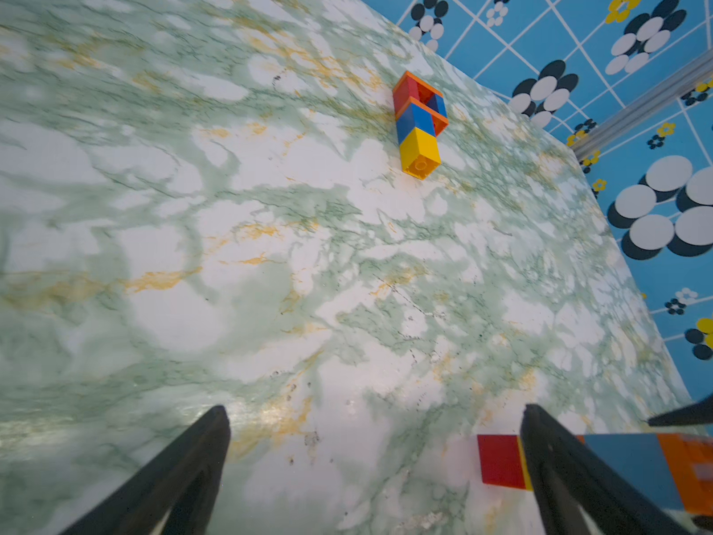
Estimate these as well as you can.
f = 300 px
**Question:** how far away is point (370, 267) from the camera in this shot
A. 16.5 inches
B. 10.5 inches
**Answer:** B

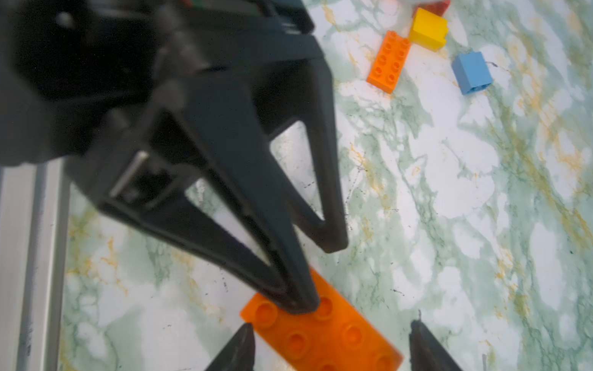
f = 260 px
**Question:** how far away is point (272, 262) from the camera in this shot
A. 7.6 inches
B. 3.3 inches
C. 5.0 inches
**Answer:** B

